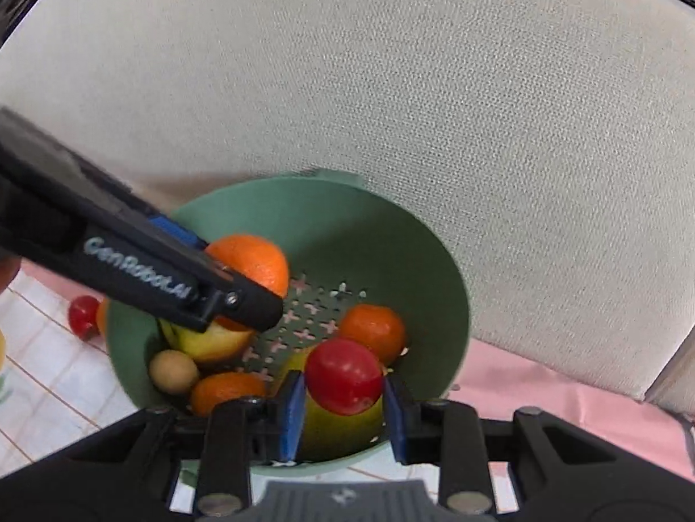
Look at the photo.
With two side-by-side cameras at this spot, which would have the bigger pixel offset between views: the green colander or the red tomato at x=343, y=376?
A) the red tomato B) the green colander
A
If a flash went off at the camera, which object would its light reach last, the red tomato at x=343, y=376 or the green colander?
A) the green colander B) the red tomato
A
If a banner gradually covered the image from the bottom up, which of the green colander or the red tomato at x=343, y=376 would be hidden first?
A) the green colander B) the red tomato
B
